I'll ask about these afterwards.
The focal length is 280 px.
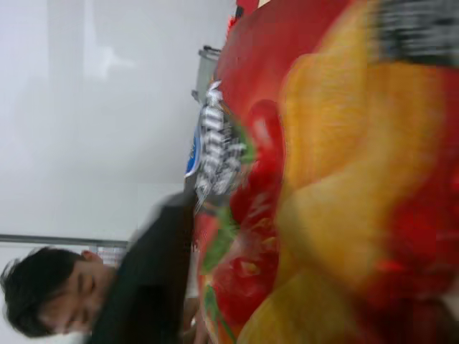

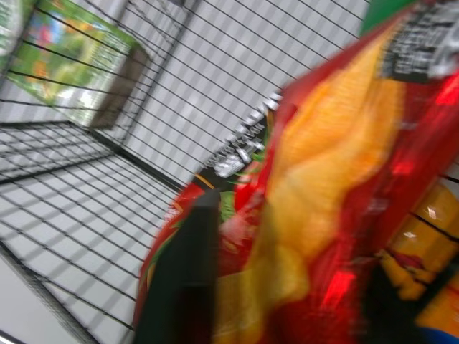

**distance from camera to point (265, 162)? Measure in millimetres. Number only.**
106

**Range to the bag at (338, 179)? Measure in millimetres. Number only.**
70

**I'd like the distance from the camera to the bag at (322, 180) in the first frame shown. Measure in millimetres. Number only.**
67

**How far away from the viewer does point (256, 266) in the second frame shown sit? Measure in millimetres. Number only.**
78

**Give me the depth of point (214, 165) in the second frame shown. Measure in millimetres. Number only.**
147

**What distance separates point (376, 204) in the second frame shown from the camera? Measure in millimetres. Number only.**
64

